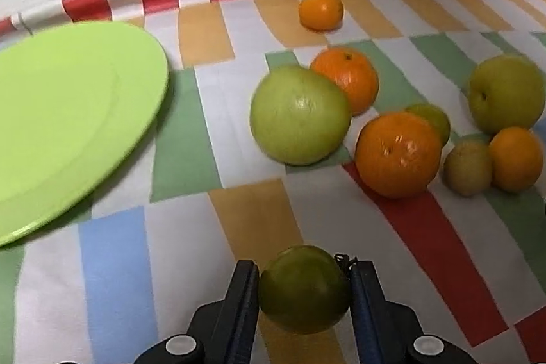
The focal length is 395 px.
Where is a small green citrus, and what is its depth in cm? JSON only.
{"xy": [306, 298], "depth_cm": 10.5}
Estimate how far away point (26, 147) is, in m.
0.203
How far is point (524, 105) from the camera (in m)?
0.198
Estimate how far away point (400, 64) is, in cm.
27.1
